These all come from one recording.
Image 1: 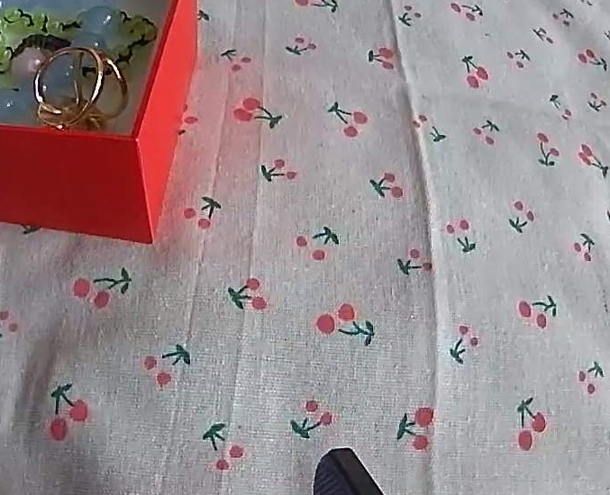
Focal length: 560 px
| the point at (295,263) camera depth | 182 millimetres |
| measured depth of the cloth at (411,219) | 196 millimetres |
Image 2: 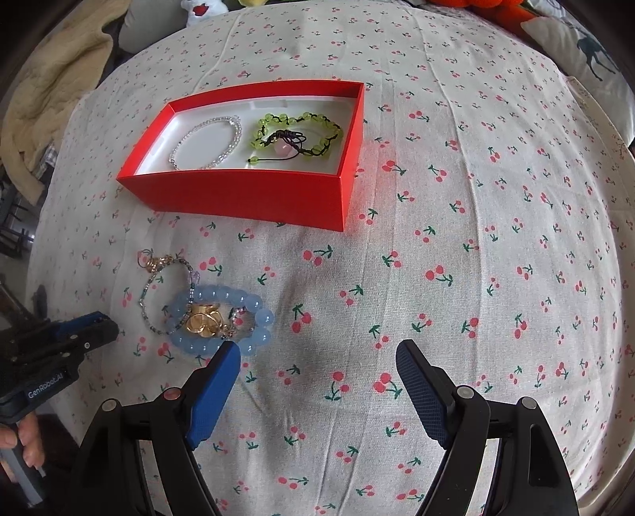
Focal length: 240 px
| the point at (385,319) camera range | 140 millimetres |
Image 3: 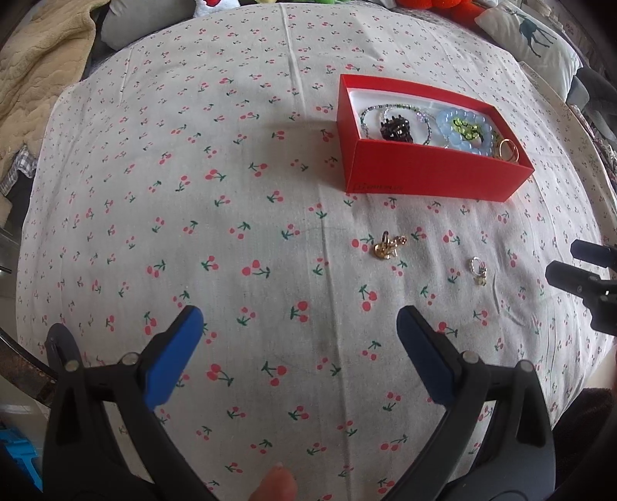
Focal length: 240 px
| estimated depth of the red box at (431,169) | 146 millimetres |
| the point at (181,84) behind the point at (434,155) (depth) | 100 millimetres |
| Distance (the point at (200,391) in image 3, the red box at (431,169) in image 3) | 219 millimetres |
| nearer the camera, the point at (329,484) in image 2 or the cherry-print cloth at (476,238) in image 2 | The point at (329,484) in image 2 |
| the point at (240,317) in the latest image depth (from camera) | 143 millimetres |
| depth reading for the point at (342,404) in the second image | 126 millimetres |
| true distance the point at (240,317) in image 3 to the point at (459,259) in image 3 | 166 millimetres |
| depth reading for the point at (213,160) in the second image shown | 142 millimetres |
